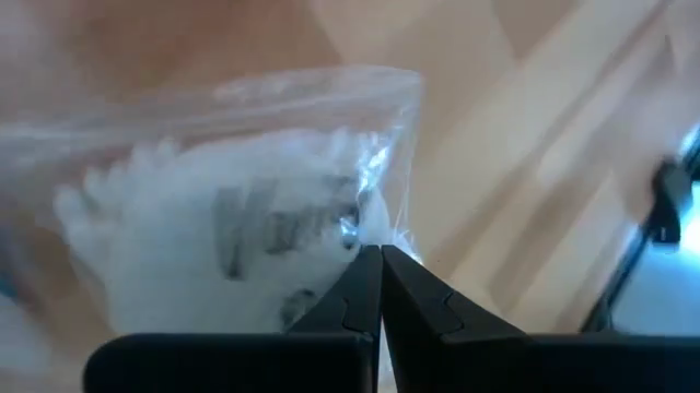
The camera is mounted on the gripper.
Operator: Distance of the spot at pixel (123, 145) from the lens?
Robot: ~87 millimeters
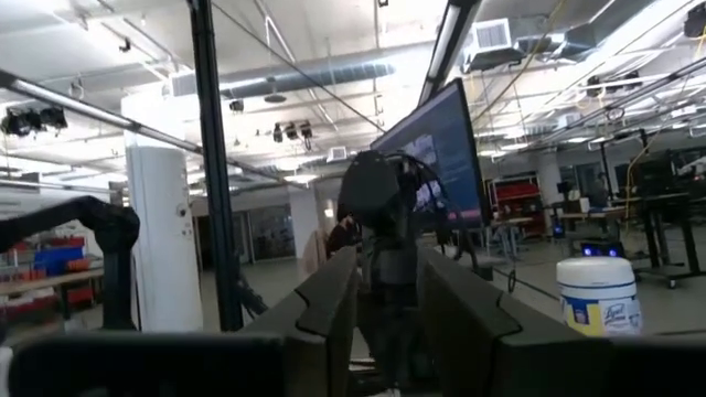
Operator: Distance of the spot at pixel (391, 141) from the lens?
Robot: ~1433 millimeters
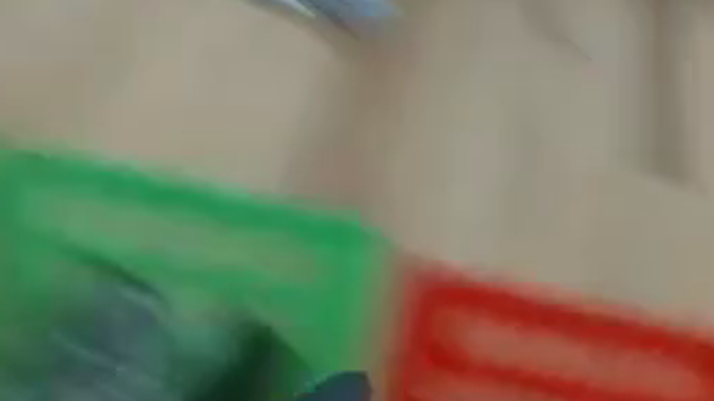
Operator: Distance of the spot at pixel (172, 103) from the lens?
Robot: ~370 millimeters
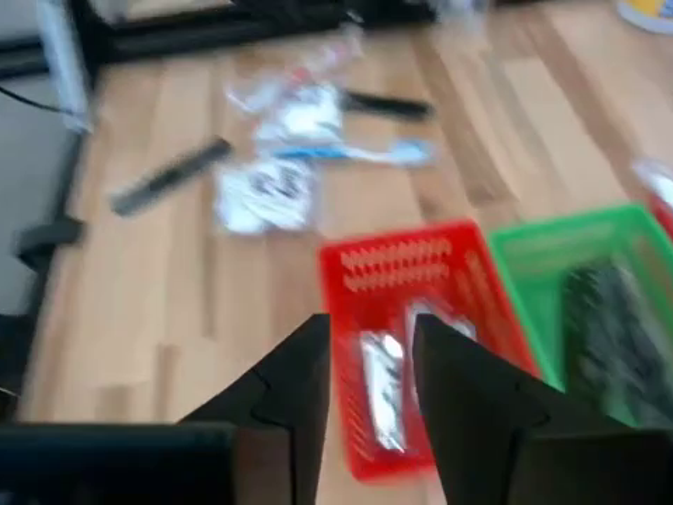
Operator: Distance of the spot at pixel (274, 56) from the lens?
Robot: ~533 millimeters
